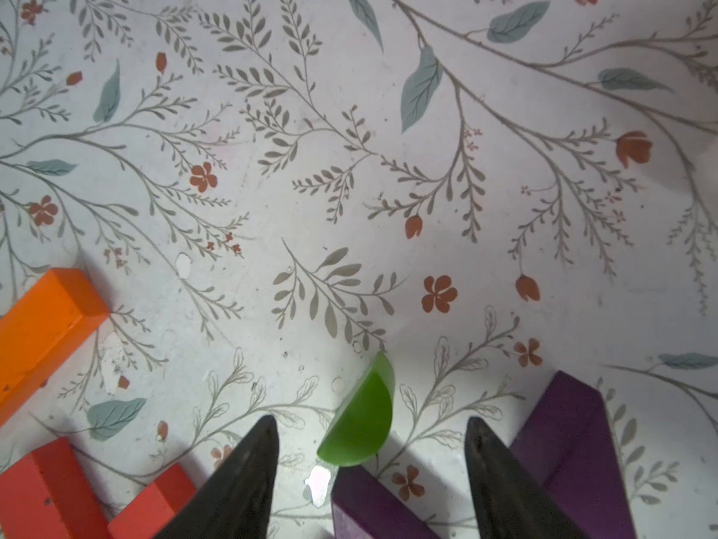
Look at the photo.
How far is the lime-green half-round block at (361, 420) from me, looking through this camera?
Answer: 11 cm
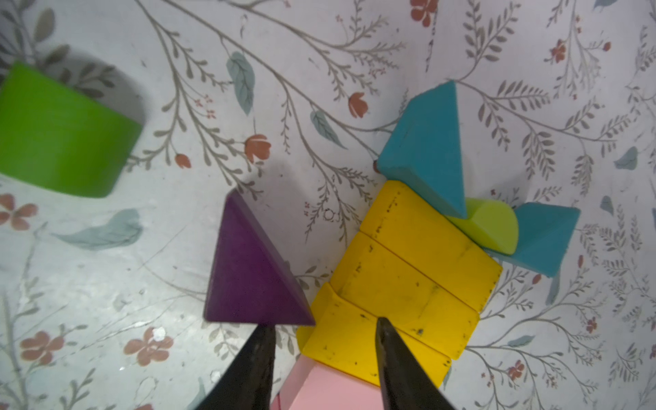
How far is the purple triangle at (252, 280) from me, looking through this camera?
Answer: 9 cm
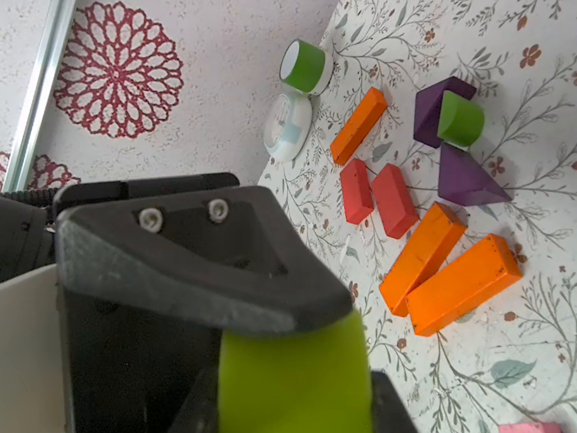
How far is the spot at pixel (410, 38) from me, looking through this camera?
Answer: 43 cm
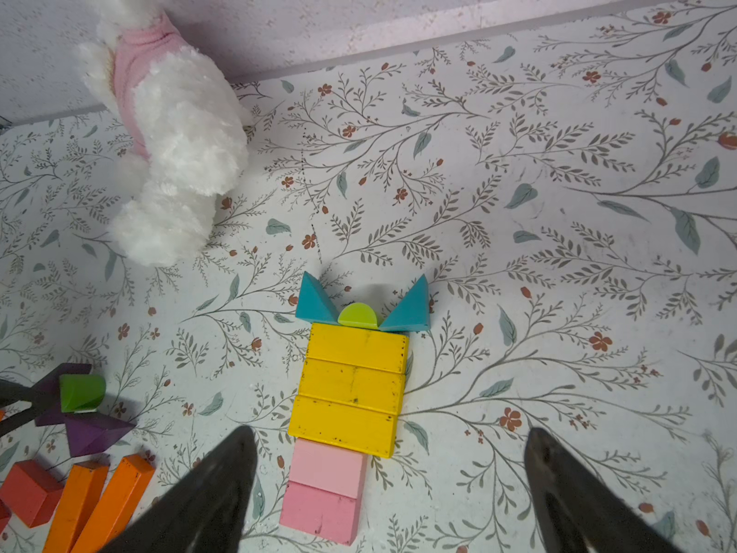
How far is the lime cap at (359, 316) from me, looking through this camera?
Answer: 27 cm
